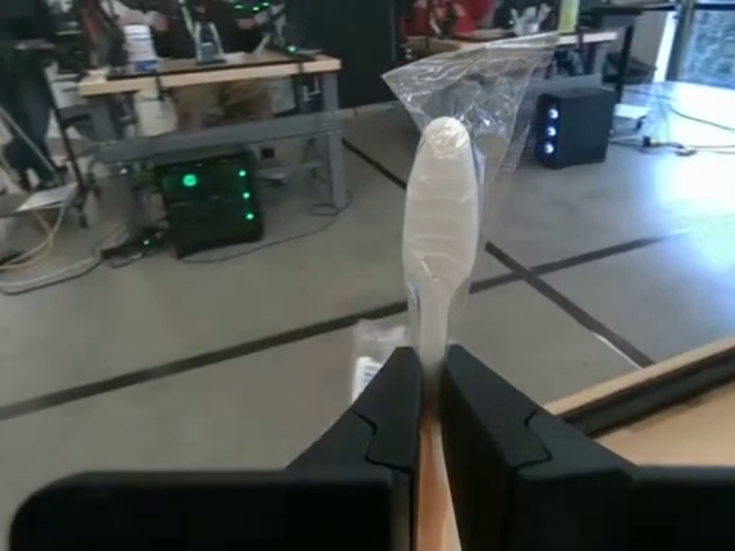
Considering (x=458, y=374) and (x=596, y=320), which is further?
(x=596, y=320)

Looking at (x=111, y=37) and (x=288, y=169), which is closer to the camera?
(x=111, y=37)

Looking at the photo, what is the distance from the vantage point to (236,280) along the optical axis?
2.462m

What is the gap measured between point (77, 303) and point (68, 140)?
148.6 cm

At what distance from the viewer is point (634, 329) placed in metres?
1.905

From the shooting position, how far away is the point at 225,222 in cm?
279.1

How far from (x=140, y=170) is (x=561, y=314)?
91.98 inches

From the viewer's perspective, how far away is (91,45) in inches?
114.61

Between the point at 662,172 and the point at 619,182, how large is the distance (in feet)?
1.435

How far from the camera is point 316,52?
3012 mm

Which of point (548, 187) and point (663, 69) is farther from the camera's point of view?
point (663, 69)

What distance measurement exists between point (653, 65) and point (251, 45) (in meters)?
3.990

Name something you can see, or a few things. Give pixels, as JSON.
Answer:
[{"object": "clear-wrapped white toothbrush", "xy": [440, 184]}]

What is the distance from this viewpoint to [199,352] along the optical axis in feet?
6.460

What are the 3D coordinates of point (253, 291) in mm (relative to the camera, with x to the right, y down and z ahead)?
(-536, 77, 2363)

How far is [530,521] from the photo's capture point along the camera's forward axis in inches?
2.11

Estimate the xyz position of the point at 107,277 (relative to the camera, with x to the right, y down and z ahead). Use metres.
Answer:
(-1.324, 0.013, 2.570)

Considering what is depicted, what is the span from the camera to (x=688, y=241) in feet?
8.310
